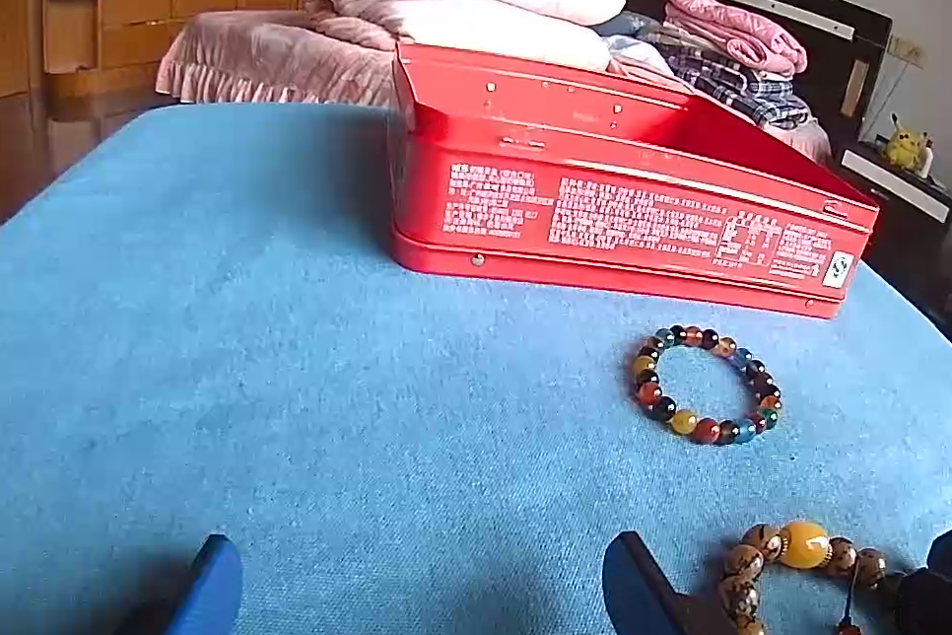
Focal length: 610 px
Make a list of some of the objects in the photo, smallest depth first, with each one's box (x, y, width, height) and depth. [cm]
- colorful beaded bracelet: [632, 324, 150, 122], 19.1 cm
- red metal box: [389, 42, 489, 276], 22.0 cm
- yellow plush toy: [882, 114, 50, 61], 149.9 cm

